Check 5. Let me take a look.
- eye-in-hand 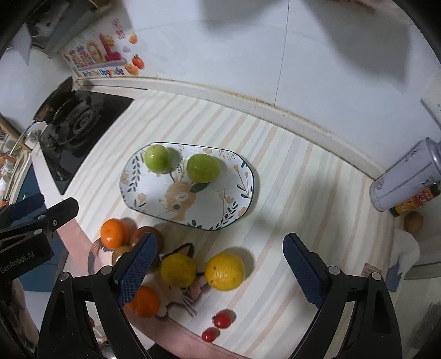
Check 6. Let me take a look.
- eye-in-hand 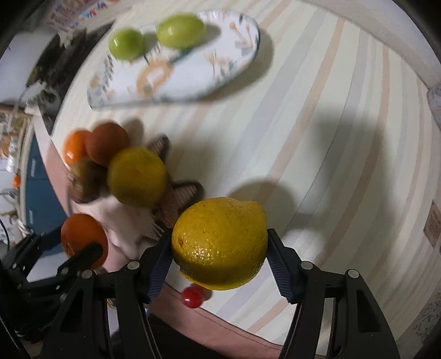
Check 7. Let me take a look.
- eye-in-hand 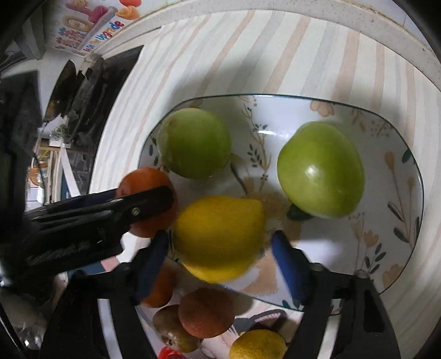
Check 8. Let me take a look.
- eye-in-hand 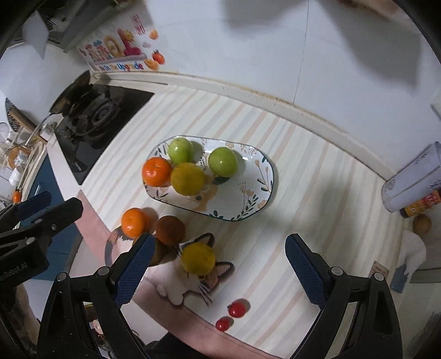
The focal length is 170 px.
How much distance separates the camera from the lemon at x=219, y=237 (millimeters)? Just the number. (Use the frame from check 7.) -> 91
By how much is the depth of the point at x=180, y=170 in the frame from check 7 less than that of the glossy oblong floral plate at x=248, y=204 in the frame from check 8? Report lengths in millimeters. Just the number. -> 195
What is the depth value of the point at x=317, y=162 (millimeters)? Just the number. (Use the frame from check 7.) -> 73
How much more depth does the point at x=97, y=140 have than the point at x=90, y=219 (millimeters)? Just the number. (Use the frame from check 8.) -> 102
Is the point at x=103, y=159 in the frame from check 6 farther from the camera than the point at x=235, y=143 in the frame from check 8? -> nope
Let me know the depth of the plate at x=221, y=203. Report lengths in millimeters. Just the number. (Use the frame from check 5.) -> 313
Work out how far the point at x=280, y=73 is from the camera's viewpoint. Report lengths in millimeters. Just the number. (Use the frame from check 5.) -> 262
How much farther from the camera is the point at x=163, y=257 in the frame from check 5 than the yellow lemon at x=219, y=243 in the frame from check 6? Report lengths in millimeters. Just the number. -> 207
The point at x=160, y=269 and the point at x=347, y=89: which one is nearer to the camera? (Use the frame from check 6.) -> point at x=160, y=269
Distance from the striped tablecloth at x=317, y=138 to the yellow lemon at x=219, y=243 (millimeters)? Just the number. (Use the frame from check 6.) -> 135
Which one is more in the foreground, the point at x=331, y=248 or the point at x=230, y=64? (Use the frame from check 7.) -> point at x=331, y=248
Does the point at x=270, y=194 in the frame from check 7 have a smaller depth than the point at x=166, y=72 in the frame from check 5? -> yep
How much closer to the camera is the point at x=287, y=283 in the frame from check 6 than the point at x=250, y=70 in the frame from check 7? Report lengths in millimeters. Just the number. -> 82
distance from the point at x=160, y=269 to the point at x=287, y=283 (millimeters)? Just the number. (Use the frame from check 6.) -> 64
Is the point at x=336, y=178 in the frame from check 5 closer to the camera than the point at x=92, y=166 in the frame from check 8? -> yep
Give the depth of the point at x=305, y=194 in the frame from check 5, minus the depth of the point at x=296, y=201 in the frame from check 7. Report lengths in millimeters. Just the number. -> 221
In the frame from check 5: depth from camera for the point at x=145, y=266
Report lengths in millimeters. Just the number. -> 90
